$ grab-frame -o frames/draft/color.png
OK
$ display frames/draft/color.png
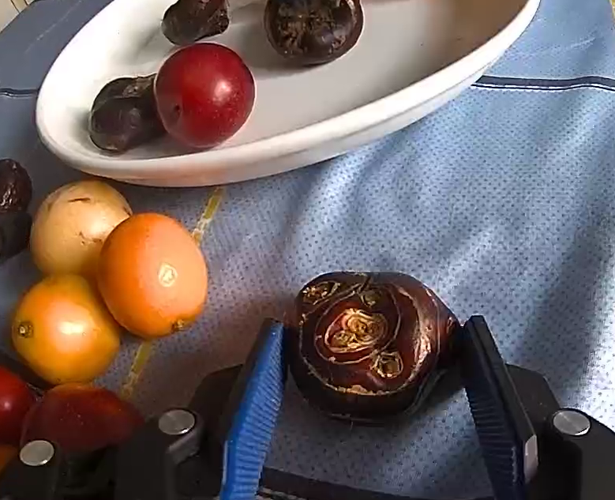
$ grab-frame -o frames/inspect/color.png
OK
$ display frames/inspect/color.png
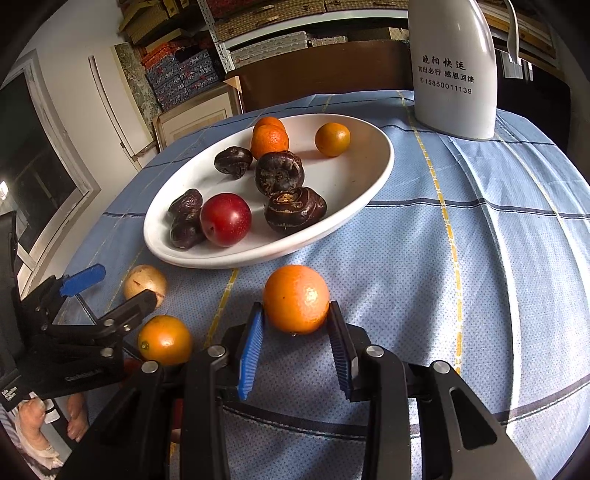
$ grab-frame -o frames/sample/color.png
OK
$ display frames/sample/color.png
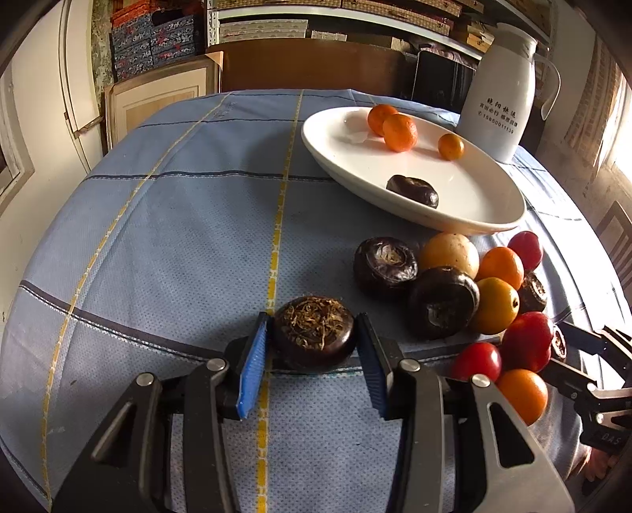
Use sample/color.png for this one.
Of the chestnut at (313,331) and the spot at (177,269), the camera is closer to the chestnut at (313,331).
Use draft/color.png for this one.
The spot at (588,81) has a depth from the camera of 6.6 inches.
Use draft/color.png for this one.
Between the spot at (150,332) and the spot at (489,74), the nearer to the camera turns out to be the spot at (150,332).
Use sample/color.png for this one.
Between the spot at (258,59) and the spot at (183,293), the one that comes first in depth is the spot at (183,293).
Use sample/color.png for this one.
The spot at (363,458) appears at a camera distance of 3.4 inches.
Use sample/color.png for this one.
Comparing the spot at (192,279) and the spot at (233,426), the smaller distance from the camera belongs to the spot at (233,426).
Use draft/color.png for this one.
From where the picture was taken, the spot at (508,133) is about 6.5 inches away.
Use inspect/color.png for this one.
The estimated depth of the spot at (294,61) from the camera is 31.1 inches.
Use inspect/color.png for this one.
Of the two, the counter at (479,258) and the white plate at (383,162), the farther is the white plate.
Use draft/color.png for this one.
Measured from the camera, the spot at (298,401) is 5.1 inches away.
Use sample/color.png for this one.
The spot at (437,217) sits 5.6 inches from the camera.
